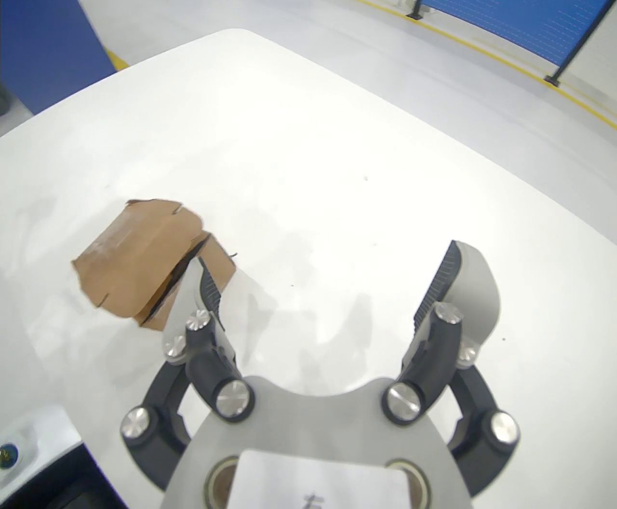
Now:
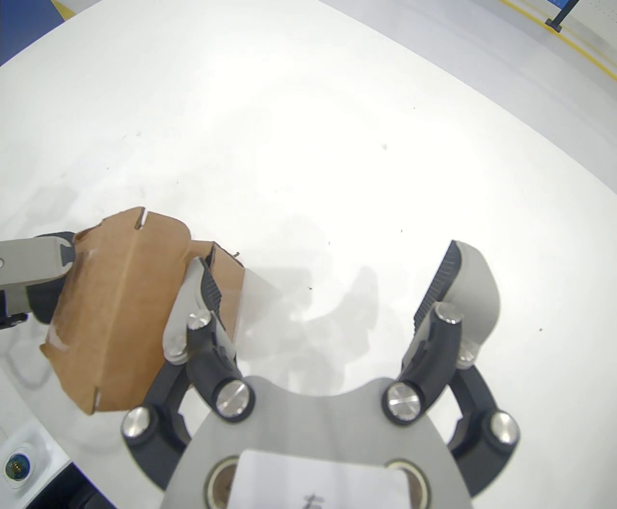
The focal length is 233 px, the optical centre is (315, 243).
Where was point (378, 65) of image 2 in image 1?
[366, 117]
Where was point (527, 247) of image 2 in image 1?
[492, 266]
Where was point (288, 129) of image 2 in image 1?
[288, 164]
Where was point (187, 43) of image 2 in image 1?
[215, 97]
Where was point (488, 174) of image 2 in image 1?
[456, 204]
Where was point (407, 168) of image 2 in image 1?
[384, 196]
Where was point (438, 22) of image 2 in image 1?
[440, 82]
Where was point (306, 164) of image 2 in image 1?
[299, 190]
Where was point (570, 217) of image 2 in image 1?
[537, 242]
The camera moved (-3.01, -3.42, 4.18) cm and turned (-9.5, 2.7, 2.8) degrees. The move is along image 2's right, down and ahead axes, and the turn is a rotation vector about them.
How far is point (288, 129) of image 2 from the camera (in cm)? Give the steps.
In image 1: (288, 164)
Lens distortion: small
Corrected for the turn = (288, 164) rotated by (9.5, -2.7, -2.8) degrees = (269, 119)
Disparity in x = 269 - 288 = -19 px
Pixels from centre = 269 - 315 = -46 px
Depth = (focal length * move right - pixels from centre * move ahead) / disparity = (233 * (-3.01) - (-46) * 4.18) / (-19) = (-701.33 - (-192.28)) / (-19) = -509.05 / (-19) = 26.8 cm
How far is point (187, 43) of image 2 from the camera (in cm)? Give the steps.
In image 1: (215, 97)
Lens distortion: too large to triangulate
Depth: about 30.0 cm
